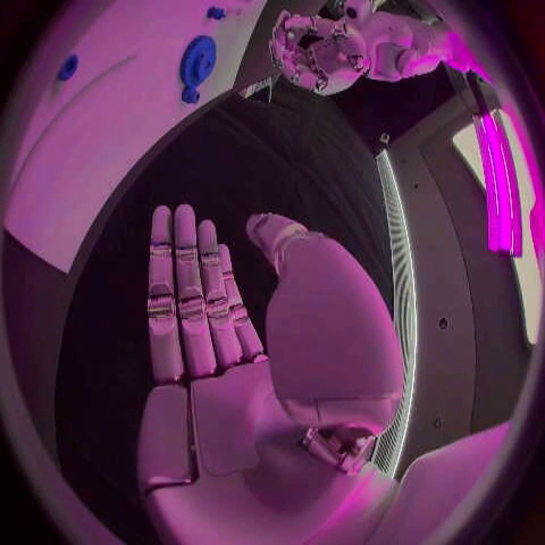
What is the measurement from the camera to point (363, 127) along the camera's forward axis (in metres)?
1.801

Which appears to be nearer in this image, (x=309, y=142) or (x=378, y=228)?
(x=309, y=142)

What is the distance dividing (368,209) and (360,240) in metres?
0.459

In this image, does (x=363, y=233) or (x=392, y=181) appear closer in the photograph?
(x=363, y=233)

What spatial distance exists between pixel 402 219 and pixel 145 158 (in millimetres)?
2224

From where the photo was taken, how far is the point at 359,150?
1.608 meters

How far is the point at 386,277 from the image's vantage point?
125.2 cm

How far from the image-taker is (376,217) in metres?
1.389

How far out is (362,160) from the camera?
157.3 centimetres

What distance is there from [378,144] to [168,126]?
10.069 ft

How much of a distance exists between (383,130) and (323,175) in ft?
6.748

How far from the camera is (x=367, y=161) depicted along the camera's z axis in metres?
1.685

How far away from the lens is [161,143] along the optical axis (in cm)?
15.9

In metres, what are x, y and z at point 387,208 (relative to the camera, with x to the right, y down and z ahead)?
(1.620, -0.688, 1.657)

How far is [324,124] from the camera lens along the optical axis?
3.928 feet

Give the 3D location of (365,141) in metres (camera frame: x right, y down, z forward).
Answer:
(1.620, -1.759, 1.932)

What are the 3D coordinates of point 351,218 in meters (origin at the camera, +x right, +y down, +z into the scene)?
(0.639, -0.327, 1.063)

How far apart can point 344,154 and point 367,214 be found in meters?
0.537

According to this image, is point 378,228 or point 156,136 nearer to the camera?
point 156,136

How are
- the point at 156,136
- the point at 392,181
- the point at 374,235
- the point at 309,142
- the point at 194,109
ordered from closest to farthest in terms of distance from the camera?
the point at 156,136
the point at 194,109
the point at 309,142
the point at 374,235
the point at 392,181

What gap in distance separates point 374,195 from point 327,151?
0.879 m

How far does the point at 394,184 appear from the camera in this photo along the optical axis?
161.1cm

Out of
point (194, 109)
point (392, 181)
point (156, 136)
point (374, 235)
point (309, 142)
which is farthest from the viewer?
point (392, 181)
